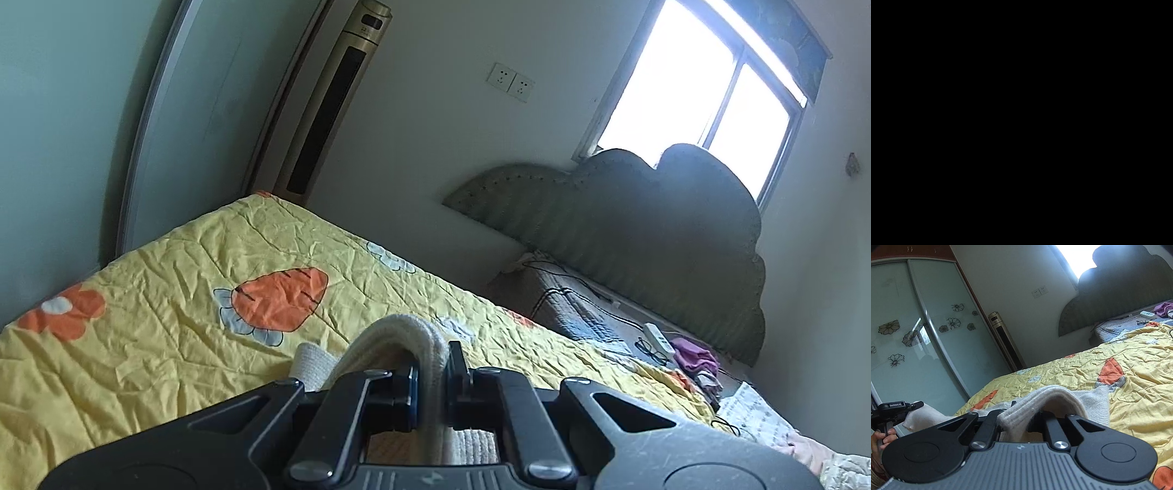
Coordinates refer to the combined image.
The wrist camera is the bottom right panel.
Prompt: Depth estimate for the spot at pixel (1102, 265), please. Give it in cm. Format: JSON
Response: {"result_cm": 91.4}

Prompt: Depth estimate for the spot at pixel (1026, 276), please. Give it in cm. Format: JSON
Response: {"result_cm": 129.8}

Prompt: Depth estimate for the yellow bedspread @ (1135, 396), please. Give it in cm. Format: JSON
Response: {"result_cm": 24.2}

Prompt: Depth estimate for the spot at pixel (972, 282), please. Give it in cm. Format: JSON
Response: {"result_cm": 150.9}

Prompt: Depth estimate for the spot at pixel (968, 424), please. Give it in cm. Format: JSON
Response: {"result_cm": 7.5}

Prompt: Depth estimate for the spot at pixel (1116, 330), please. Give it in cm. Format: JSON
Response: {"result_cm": 73.7}

